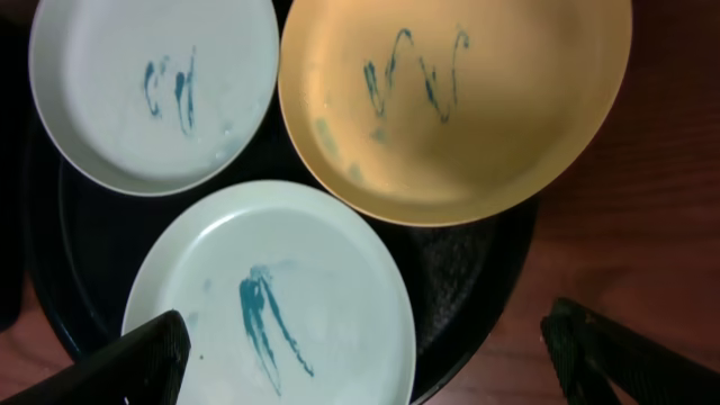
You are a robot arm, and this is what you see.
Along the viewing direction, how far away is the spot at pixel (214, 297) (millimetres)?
Close to 238 millimetres.
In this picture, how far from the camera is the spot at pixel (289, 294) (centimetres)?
Depth: 22.7 centimetres.
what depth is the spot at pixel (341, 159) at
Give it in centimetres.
That's 23.3 centimetres.
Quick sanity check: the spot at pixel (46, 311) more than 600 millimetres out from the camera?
Nope.
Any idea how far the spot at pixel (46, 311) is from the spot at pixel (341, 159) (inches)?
~9.4 inches
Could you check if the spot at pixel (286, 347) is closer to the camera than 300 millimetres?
Yep.
